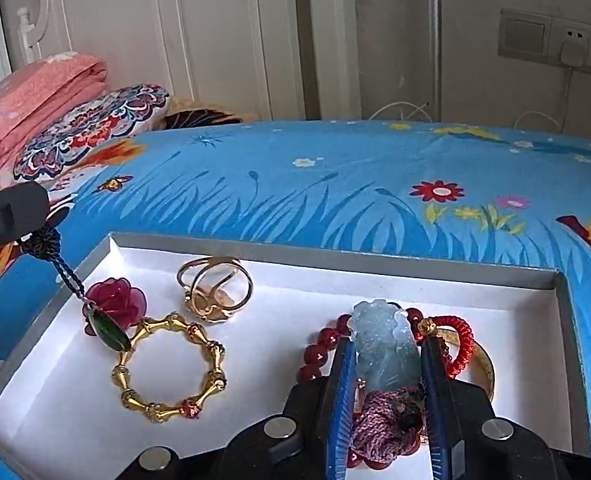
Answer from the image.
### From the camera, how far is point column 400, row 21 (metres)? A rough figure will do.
0.65 metres from the camera.

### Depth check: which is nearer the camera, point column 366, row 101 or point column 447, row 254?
Point column 447, row 254, by the look of it.

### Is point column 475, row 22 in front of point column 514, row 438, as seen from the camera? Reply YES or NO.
NO

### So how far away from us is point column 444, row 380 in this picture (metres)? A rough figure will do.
Somewhere near 0.09 metres.

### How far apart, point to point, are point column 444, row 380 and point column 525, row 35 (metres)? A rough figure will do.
~0.68 metres

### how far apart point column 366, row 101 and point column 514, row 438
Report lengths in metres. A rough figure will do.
Approximately 0.79 metres.

